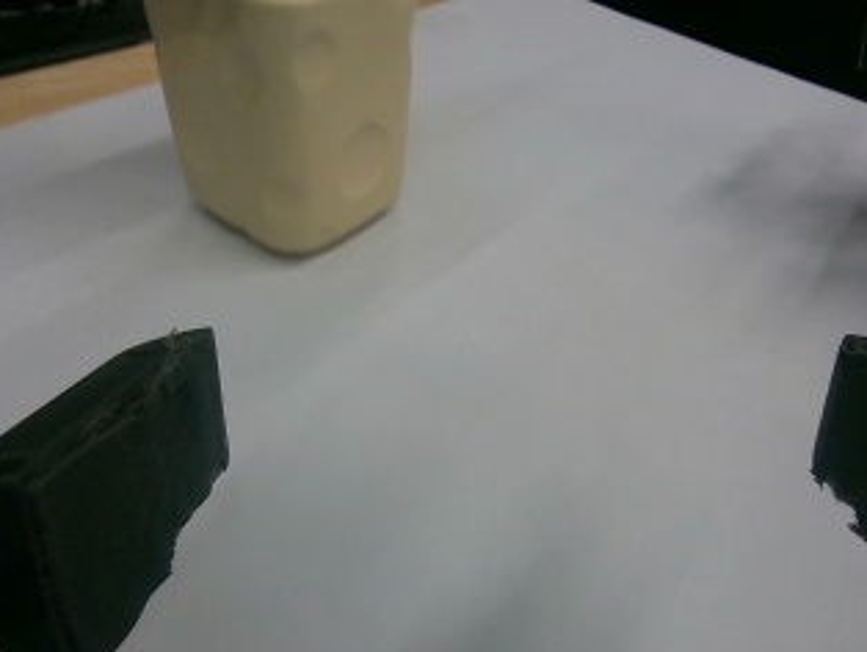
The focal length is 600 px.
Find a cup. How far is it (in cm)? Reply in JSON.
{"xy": [288, 117], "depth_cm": 21.4}
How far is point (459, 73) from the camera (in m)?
0.431
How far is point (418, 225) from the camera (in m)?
0.298
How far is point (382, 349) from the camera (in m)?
0.238
